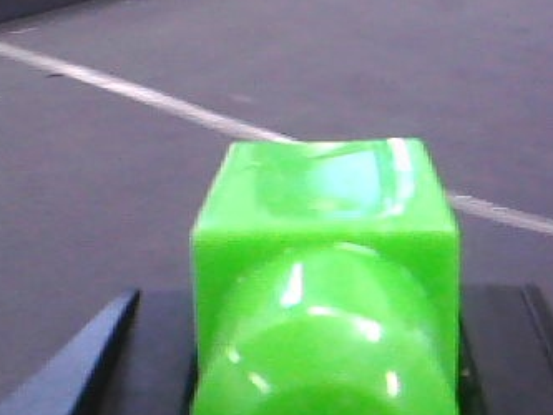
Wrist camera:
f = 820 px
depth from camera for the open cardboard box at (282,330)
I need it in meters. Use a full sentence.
I don't see any open cardboard box in this image.
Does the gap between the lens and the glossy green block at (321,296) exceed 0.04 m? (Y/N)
Y
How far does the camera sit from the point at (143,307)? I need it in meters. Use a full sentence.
The camera is separated from the point at (143,307) by 0.118 m.
